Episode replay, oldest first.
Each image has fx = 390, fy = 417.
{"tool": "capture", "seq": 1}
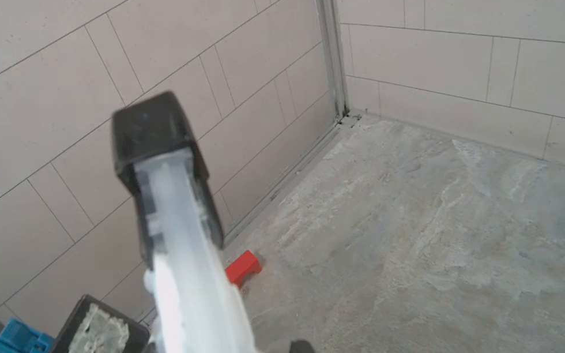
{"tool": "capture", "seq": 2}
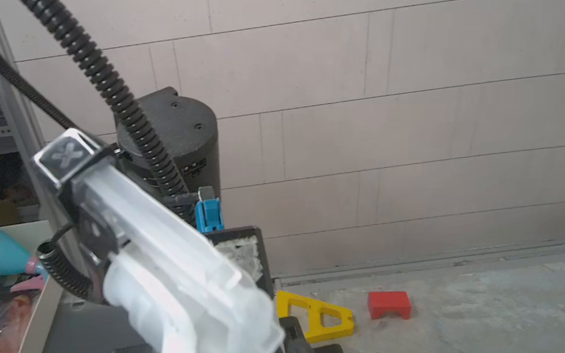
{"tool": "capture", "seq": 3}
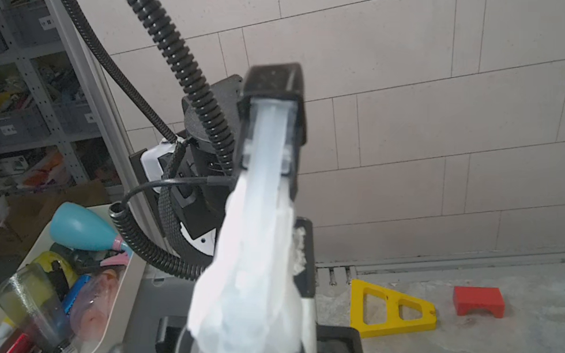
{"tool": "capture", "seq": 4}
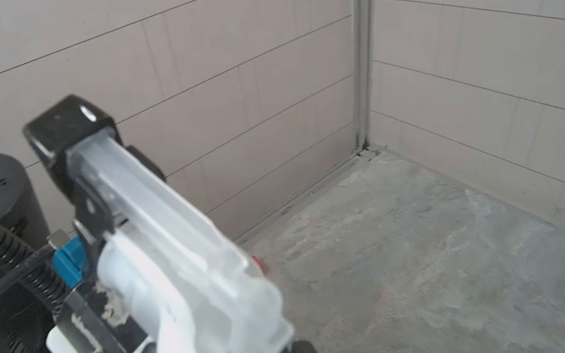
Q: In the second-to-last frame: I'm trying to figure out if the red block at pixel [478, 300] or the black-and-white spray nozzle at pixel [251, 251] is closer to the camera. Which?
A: The black-and-white spray nozzle
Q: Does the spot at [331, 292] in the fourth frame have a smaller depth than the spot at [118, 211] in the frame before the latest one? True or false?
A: False
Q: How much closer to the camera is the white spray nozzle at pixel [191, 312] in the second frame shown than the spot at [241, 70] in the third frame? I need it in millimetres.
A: 513 mm
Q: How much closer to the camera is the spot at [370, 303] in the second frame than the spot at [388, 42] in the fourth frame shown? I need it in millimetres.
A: 137 mm
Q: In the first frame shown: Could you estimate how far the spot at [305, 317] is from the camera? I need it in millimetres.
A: 610 mm
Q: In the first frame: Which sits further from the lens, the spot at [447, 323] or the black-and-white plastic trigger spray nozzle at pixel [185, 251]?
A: The spot at [447, 323]
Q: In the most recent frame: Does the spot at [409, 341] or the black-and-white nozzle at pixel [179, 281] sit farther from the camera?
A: The spot at [409, 341]
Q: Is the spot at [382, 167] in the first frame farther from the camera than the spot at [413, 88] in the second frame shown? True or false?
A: True
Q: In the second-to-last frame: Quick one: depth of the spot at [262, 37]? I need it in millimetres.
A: 570 mm
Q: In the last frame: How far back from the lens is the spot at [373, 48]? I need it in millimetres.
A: 861 mm
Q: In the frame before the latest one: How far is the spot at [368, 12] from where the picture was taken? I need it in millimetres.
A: 551 mm
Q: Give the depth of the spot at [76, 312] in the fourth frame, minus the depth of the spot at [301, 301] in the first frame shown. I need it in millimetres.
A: -502 mm
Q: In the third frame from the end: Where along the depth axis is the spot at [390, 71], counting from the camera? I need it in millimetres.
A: 627 mm
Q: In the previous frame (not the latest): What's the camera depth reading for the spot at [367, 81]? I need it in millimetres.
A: 611 mm
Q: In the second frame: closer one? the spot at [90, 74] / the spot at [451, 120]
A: The spot at [90, 74]
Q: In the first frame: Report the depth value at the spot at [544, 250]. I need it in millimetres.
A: 616 mm
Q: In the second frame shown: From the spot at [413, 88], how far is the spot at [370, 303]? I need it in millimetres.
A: 334 mm
